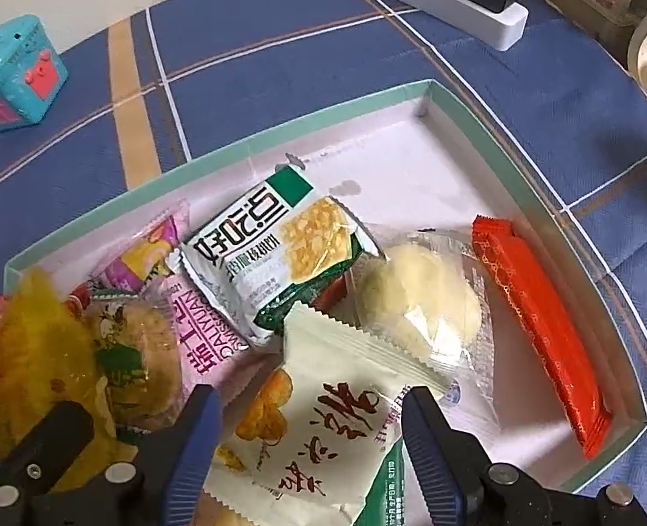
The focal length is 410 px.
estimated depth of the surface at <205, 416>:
101 mm
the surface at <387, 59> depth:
285 mm
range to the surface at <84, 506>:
58 mm
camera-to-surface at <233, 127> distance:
263 mm
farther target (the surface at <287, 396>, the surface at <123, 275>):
the surface at <123, 275>
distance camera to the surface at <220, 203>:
234 mm
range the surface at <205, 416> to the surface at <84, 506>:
45 mm
